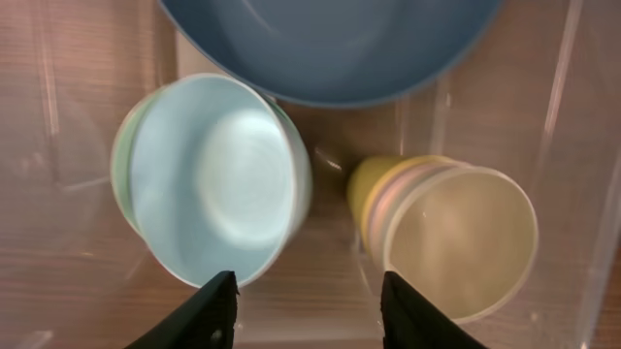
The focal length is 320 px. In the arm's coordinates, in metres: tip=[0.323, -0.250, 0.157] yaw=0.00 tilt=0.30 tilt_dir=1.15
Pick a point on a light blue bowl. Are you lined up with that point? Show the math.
Light blue bowl: pixel (220, 169)
Spot straight below the gripper: (284, 179)
Offset right in the picture ≈ -0.043 m
Offset up in the picture ≈ 0.017 m
Picture right, in the arm's axes = (cos(yaw), sin(yaw)) = (cos(0.00), sin(0.00)) = (1.000, 0.000)
Picture up, in the arm's axes = (-sin(yaw), cos(yaw)) = (0.000, 1.000)
Move = offset right * picture right + offset up * picture up = -0.043 * (1.000, 0.000) + 0.017 * (0.000, 1.000) = (-0.043, 0.017) m
New position = tip + move = (0.323, -0.250) + (-0.043, 0.017) = (0.280, -0.233) m
Distance to move = sqrt((-0.043)^2 + 0.017^2) = 0.046 m
Lined up (within 0.02 m)? 0.046 >= 0.02, so no
